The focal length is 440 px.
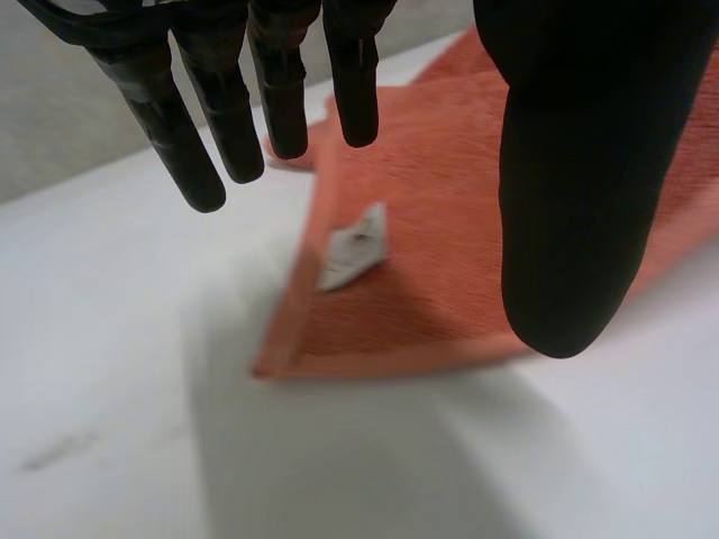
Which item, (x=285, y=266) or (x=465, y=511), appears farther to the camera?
(x=285, y=266)

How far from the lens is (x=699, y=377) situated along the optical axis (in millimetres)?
273

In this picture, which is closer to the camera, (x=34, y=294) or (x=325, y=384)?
(x=325, y=384)

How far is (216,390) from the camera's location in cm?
33.2

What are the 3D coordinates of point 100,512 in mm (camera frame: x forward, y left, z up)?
(282, 168, -155)

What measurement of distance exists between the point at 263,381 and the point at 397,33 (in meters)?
0.615

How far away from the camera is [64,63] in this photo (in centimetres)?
56.1

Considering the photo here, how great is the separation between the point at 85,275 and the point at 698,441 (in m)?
0.529

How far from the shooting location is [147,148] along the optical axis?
636 millimetres

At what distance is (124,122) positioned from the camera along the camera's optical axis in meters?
0.615

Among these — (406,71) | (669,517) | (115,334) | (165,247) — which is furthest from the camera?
(406,71)

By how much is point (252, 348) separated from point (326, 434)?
3.91 inches

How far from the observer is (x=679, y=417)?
0.854 feet

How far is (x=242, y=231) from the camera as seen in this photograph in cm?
46.0

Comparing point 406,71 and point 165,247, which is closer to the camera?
point 165,247

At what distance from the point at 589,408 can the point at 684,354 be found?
0.076 m

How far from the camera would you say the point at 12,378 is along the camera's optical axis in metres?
0.371

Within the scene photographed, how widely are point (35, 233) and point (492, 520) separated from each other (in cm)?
57.9

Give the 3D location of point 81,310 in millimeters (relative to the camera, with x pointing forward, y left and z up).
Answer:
(418, 267, -36)

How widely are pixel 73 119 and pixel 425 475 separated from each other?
0.630 m

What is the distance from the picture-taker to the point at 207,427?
312mm

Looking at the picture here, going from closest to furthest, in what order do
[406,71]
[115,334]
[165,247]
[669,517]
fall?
[669,517] < [115,334] < [165,247] < [406,71]

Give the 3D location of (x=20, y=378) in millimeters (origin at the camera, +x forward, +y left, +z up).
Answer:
(370, 288, -90)
